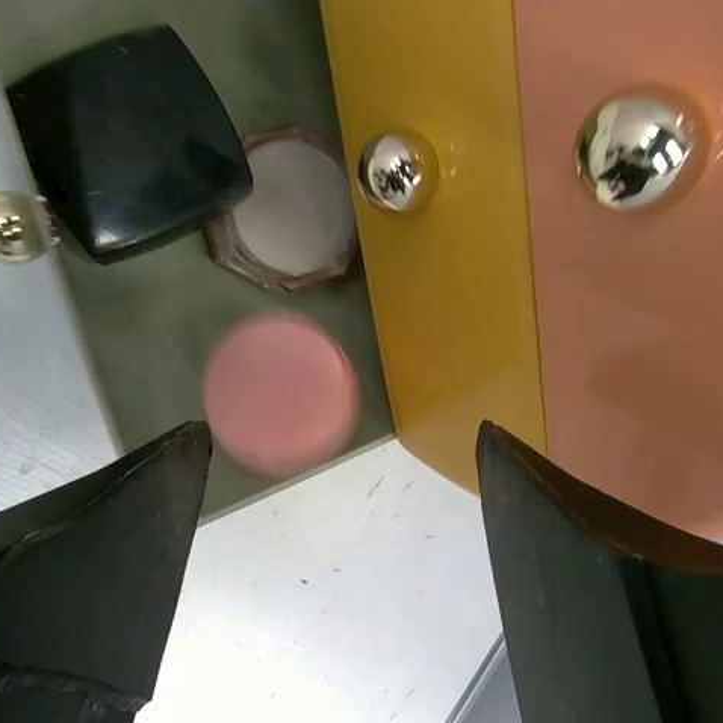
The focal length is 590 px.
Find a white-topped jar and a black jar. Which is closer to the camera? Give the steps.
White-topped jar: at (288, 209), depth ~ 24.2 cm
Black jar: at (132, 141), depth ~ 19.6 cm
Comparison: 19.6 < 24.2
Answer: black jar
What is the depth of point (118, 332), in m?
0.26
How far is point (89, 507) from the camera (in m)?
0.09
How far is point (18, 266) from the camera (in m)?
0.24
